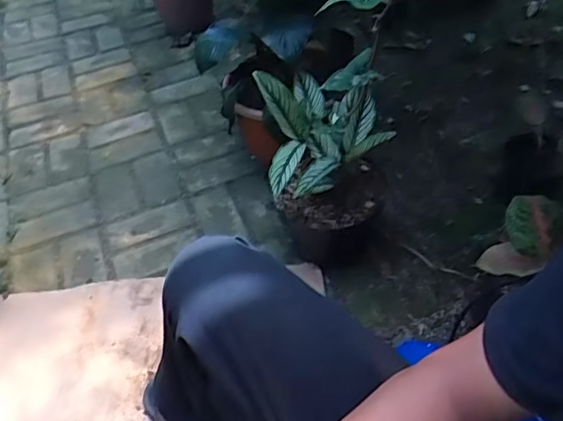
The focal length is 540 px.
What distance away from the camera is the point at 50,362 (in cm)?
99.0

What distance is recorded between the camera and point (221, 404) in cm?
46.0

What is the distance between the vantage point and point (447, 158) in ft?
4.095

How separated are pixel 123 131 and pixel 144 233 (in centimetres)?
40.6

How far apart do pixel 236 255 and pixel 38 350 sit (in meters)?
0.722

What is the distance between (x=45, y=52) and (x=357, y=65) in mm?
1512

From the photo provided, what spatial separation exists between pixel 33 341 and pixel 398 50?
1249mm

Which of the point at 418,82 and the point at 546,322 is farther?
the point at 418,82

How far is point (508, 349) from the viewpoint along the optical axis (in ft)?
1.226

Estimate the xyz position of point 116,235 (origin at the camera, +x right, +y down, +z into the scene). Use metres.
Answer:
(-0.372, 0.057, 1.223)

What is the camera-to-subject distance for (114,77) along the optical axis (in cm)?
170.6

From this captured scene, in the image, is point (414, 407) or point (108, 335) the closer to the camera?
point (414, 407)

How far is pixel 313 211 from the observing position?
3.269ft

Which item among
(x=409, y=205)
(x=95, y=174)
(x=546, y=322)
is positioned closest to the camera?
(x=546, y=322)

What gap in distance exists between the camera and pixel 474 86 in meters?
1.466

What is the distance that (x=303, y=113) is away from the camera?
0.943 m

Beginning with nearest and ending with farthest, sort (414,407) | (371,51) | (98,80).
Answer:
1. (414,407)
2. (371,51)
3. (98,80)

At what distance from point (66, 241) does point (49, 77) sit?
763 mm

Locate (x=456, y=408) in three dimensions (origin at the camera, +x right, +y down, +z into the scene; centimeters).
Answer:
(12.7, 14.4, 39.5)

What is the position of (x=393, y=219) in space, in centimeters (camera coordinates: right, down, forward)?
(23.6, 1.8, 114.6)

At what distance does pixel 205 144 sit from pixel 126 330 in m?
0.569

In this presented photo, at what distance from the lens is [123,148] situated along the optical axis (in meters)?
1.440

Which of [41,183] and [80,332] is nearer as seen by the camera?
[80,332]
